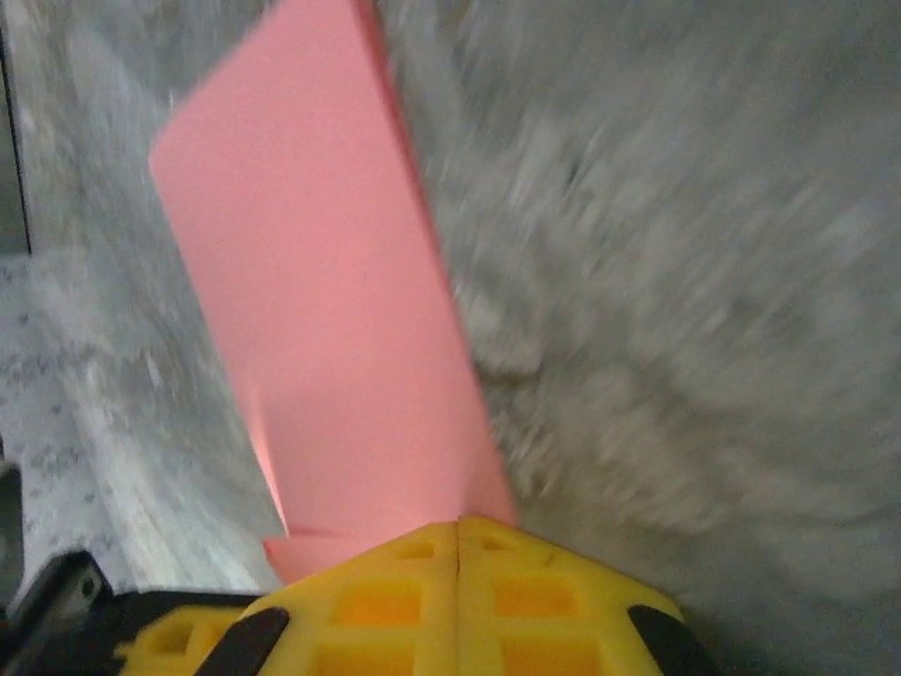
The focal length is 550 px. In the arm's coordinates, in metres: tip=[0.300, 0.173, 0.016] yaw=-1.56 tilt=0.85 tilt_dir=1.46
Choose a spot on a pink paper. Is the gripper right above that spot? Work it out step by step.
Pink paper: at (286, 176)
Going straight down, the gripper lands at: (469, 539)
Gap right in the image ≈ -0.047 m
Gap up in the image ≈ 0.059 m
Image right, in the arm's axes = (cos(yaw), sin(yaw)) = (cos(-1.56), sin(-1.56)) = (0.011, -1.000)
Image up, in the arm's axes = (-sin(yaw), cos(yaw)) = (1.000, 0.011)
Move = gap right × image right + gap up × image up = -0.047 × (0.011, -1.000) + 0.059 × (1.000, 0.011) = (0.058, 0.048) m
Target = tip + move = (0.300, 0.173) + (0.058, 0.048) = (0.358, 0.221) m
Distance to move = √(0.058² + 0.048²) = 0.075 m
Lined up (within 0.02 m)? 0.075 ≥ 0.02, so no
